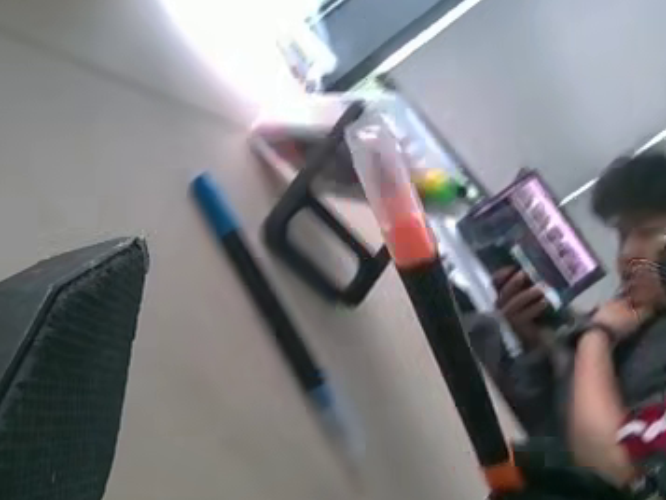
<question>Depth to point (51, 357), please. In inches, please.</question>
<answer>~2.8 inches</answer>
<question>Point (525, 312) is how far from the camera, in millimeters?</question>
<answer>~997 millimeters</answer>
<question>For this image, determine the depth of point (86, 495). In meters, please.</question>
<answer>~0.080 meters</answer>
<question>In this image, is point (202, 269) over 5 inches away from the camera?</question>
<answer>yes</answer>
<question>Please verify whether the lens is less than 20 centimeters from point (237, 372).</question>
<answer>no</answer>
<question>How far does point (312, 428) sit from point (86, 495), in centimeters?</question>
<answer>~23.6 centimeters</answer>
